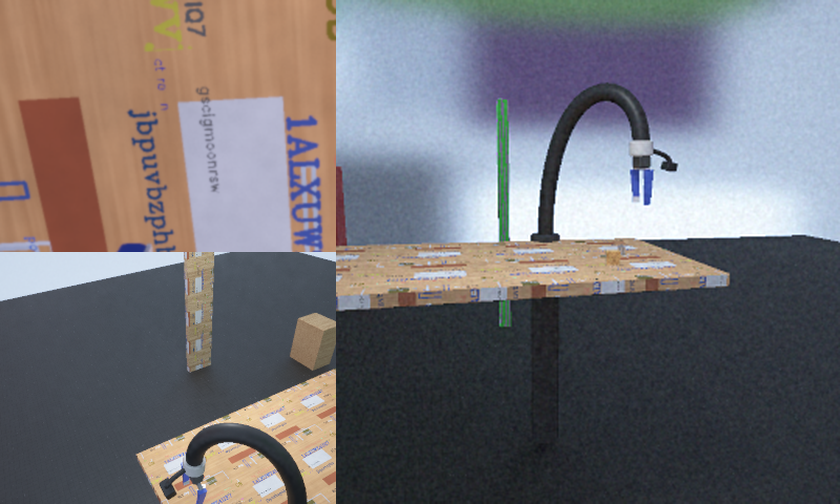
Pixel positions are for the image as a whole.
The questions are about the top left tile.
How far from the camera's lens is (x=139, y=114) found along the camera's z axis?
0.812ft

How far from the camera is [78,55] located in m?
0.24

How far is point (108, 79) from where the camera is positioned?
0.24 meters

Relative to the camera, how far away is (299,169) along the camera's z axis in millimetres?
242

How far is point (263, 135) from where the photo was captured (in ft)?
0.78

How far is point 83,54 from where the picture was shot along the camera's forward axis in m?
0.24

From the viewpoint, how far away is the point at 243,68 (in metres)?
0.23
